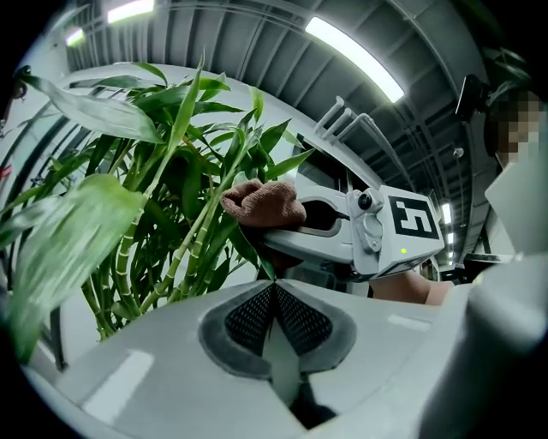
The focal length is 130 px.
<question>What's the spatial distance between the cloth @ (261, 201) and the surface at (188, 175)? Report lengths in inches.</question>
<answer>7.3</answer>
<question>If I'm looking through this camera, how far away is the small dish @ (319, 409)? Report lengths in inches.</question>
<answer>no small dish in view</answer>
